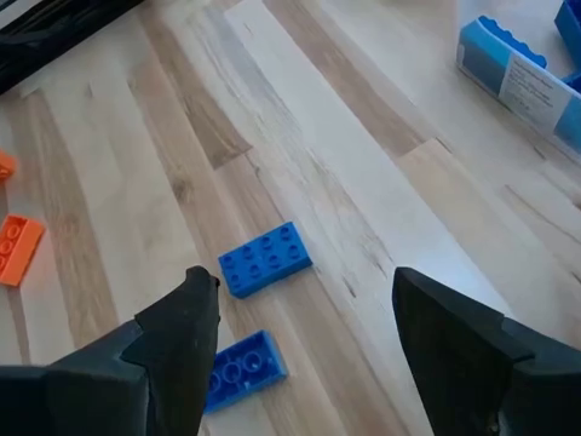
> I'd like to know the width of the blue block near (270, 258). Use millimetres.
approx. 34 mm
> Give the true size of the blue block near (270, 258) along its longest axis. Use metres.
approx. 0.062 m
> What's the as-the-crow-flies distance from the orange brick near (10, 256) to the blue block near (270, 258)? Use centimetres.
approx. 25.8 cm
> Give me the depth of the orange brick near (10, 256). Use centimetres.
approx. 36.9 cm
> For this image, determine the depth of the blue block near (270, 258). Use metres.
approx. 0.292 m
